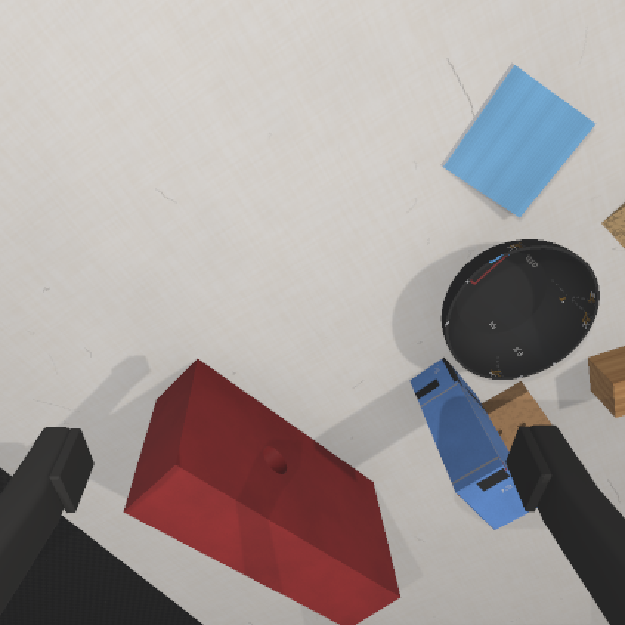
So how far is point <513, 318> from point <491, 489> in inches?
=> 4.5
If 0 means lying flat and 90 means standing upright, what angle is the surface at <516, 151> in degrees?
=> 8
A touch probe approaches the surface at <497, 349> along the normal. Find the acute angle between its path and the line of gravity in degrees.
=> 53
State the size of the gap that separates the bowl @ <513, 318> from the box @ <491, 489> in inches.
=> 0.4
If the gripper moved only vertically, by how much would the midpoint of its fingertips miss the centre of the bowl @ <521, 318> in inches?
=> 5.7
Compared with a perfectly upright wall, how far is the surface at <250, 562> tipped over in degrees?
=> 90
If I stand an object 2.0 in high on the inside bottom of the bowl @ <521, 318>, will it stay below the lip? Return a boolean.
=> False
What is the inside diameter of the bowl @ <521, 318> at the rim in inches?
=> 3.3
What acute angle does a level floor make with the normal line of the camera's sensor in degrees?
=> 61
